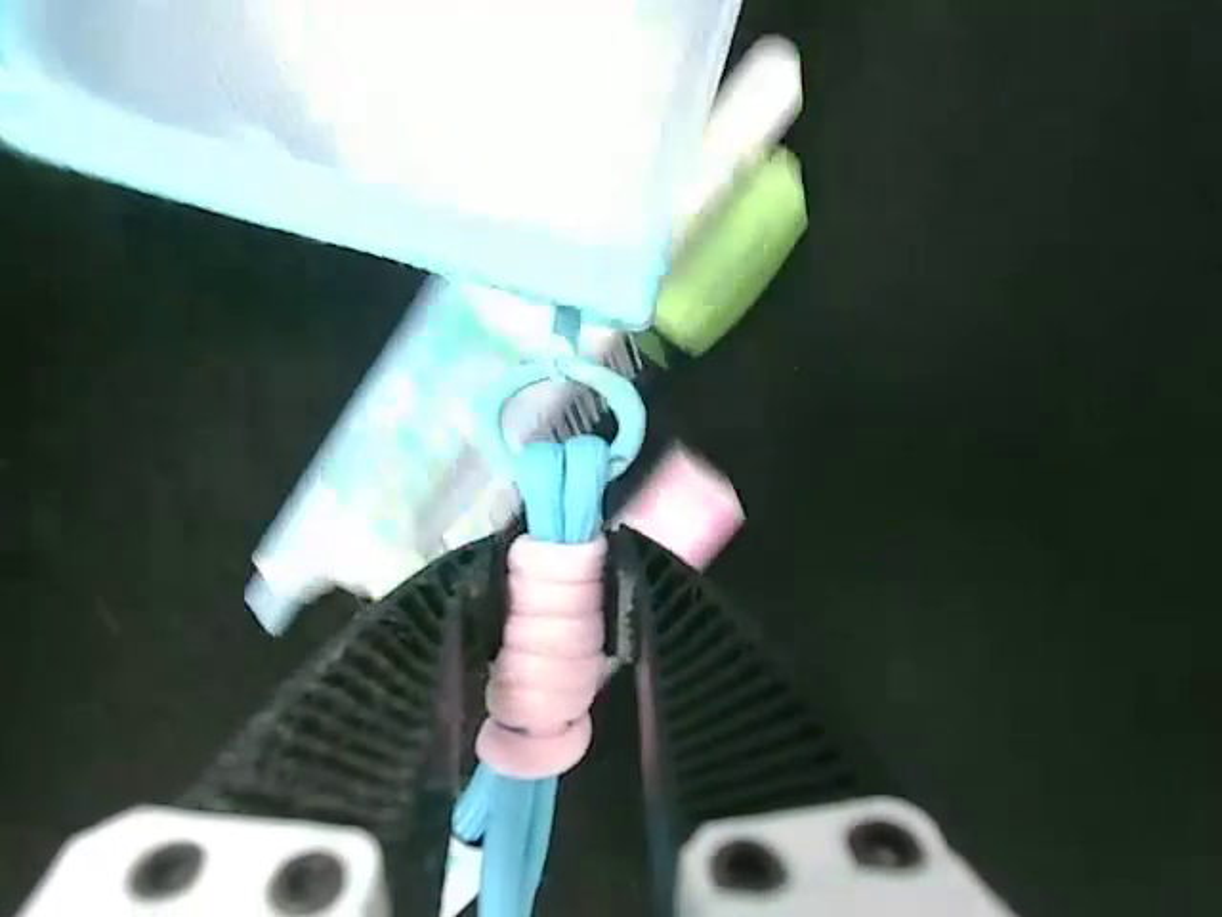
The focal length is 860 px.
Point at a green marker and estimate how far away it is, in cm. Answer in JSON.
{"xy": [736, 239], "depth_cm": 17.9}
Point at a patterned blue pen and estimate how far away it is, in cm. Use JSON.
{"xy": [382, 459], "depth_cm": 18.0}
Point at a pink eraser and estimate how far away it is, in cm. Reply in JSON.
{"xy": [678, 499], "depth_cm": 18.9}
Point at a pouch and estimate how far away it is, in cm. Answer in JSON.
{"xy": [382, 98], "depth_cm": 17.2}
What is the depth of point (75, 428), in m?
0.190
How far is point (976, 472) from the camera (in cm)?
20.1
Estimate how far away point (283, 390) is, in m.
0.190
